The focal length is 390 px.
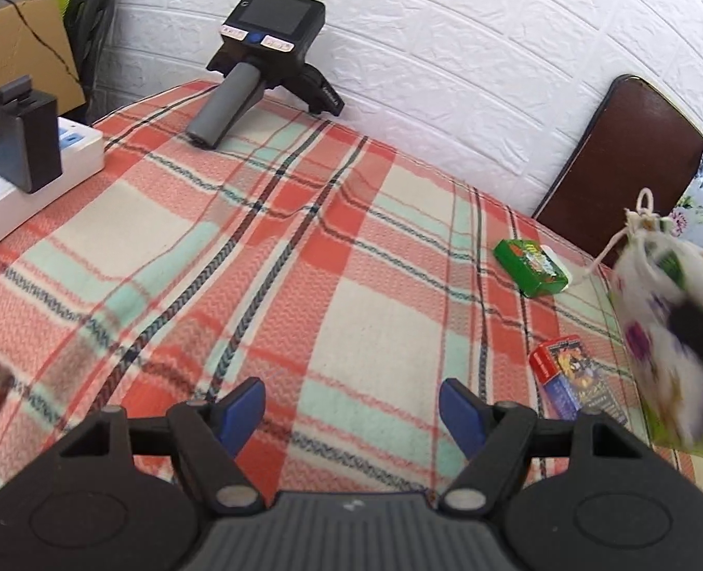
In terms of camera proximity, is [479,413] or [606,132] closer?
[479,413]

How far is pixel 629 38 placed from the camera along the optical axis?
30.3cm

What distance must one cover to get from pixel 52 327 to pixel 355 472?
0.543 feet

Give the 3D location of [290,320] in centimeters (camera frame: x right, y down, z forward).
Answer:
(-3.4, 1.9, 21.5)

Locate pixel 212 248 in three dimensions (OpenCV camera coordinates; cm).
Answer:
(-8.8, -2.4, 23.5)

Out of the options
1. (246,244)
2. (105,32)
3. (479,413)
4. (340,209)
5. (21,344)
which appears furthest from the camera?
(105,32)

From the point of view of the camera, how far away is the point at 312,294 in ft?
0.768

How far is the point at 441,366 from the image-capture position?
0.754 ft

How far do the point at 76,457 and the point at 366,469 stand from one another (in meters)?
0.136

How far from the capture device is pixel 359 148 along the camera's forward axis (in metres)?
0.410

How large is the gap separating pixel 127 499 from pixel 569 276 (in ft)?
1.280

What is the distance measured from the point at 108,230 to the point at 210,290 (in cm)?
8.5

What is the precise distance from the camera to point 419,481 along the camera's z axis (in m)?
0.172

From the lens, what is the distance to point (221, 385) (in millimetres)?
172

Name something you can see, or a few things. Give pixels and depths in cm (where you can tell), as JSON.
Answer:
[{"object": "black adapter", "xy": [23, 141]}, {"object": "grey grip", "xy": [229, 103], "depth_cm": 30.7}, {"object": "pouch", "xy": [648, 296]}, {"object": "small green box", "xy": [532, 267], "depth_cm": 31.7}, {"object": "plaid tablecloth", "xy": [267, 271], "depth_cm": 23.2}, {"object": "cardboard box", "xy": [1, 64]}]

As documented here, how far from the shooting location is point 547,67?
36.3 centimetres

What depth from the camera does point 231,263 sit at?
23.1cm

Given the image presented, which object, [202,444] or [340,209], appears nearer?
[202,444]
